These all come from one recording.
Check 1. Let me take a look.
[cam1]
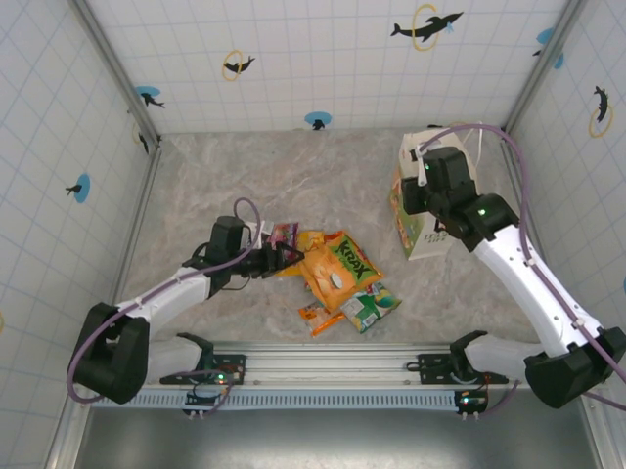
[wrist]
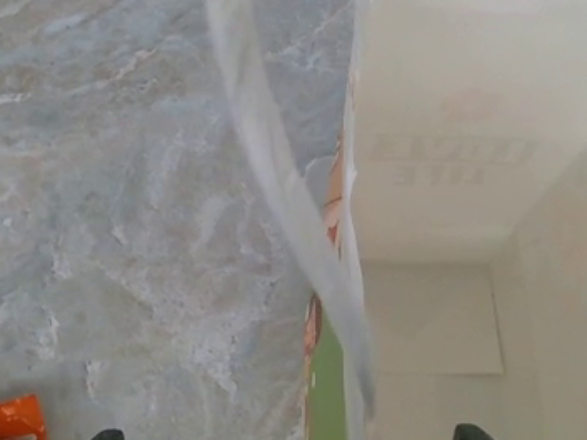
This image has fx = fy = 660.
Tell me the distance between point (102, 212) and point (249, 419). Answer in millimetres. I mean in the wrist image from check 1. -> ~164 millimeters
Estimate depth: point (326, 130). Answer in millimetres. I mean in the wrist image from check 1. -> ~456 millimeters
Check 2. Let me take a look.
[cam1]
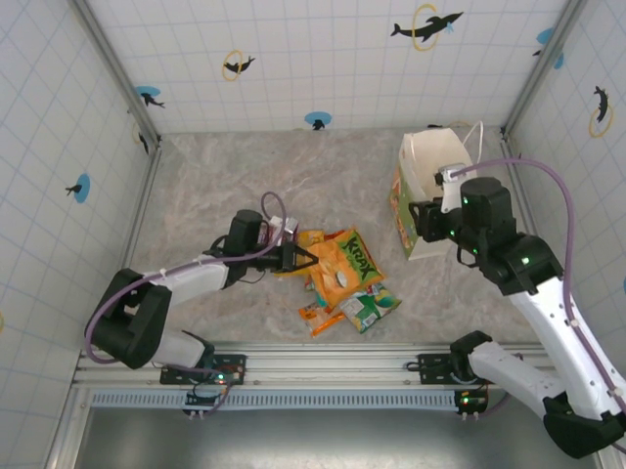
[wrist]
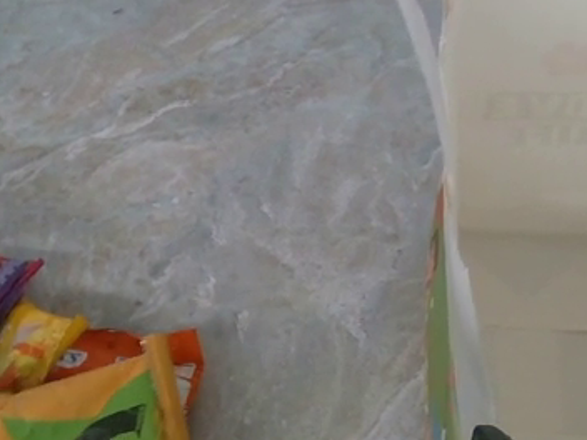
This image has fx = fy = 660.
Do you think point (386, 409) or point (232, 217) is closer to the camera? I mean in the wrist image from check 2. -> point (386, 409)
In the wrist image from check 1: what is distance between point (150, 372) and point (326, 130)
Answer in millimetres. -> ~200 millimeters
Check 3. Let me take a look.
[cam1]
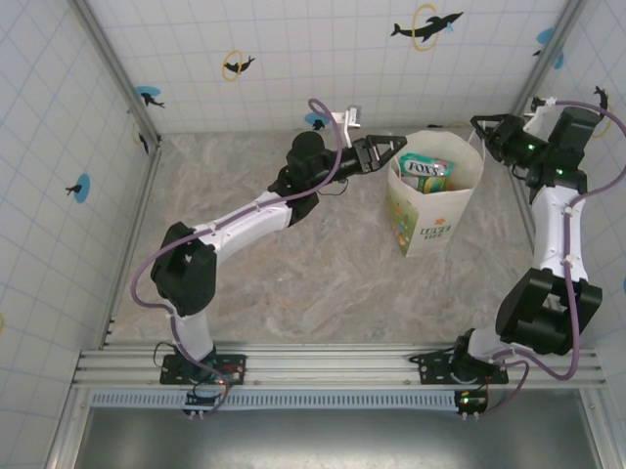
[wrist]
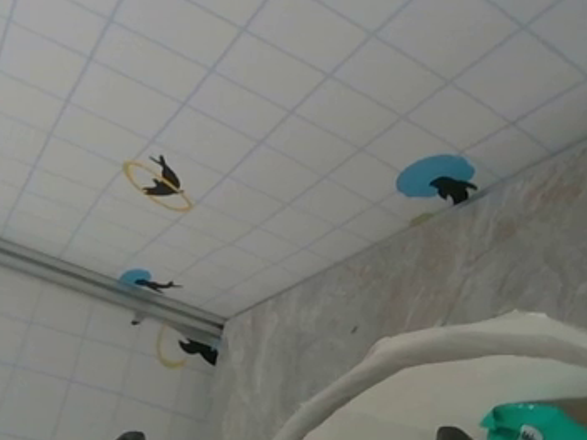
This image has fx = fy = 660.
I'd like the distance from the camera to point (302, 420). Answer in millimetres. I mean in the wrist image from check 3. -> ~250 millimeters
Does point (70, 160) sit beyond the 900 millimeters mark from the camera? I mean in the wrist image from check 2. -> no
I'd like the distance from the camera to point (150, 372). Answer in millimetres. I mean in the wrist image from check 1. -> ~376 millimeters
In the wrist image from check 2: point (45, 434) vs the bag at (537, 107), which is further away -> the bag at (537, 107)
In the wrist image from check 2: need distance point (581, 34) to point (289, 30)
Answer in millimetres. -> ~332 millimeters
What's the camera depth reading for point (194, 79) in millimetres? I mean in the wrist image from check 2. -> ~578 millimeters
